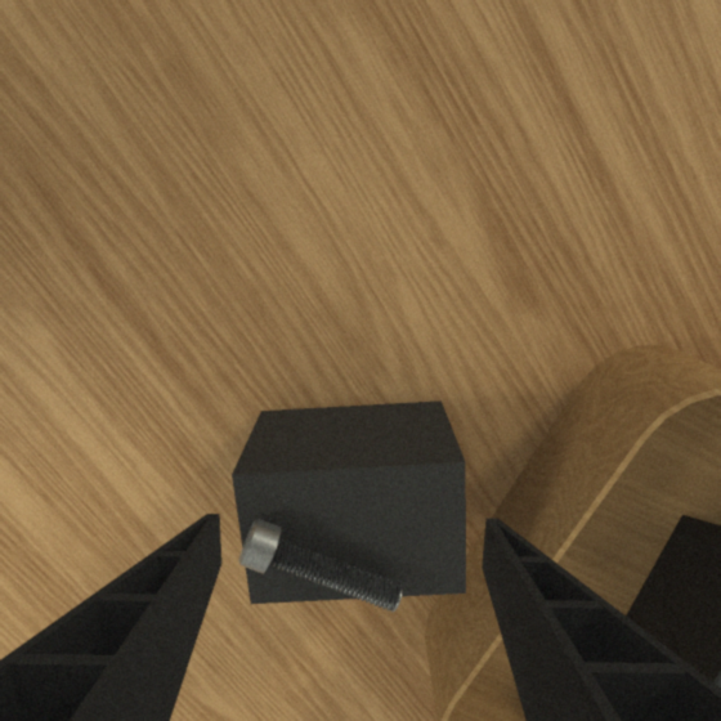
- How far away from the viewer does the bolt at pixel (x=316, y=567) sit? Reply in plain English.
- In camera coordinates, the bolt at pixel (x=316, y=567) has a depth of 8.4 inches.
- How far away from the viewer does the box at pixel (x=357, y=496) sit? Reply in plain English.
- In camera coordinates, the box at pixel (x=357, y=496) has a depth of 8.6 inches.
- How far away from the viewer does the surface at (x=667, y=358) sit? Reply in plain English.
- In camera coordinates, the surface at (x=667, y=358) has a depth of 9.8 inches.
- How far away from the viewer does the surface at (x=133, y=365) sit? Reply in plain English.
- In camera coordinates, the surface at (x=133, y=365) has a depth of 10.8 inches.
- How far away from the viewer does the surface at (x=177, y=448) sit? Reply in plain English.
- In camera coordinates, the surface at (x=177, y=448) has a depth of 11.3 inches.
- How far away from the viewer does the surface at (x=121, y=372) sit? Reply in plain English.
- In camera coordinates, the surface at (x=121, y=372) has a depth of 10.8 inches.
